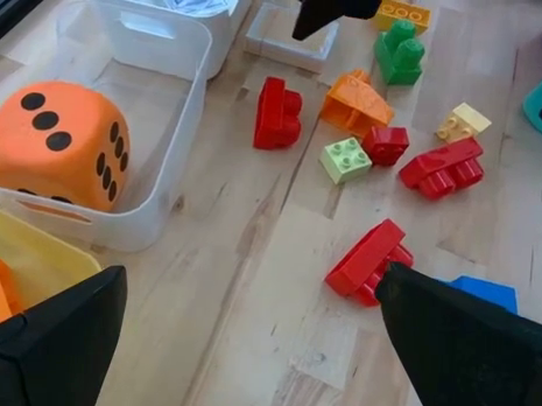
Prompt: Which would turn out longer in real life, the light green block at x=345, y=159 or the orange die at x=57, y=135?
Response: The orange die.

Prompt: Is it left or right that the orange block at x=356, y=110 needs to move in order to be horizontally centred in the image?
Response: Left.

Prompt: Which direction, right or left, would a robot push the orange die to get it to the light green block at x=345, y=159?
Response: Right.

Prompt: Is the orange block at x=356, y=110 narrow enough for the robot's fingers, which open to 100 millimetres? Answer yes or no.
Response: Yes.

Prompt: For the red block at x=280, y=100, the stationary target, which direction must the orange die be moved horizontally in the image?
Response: Right.

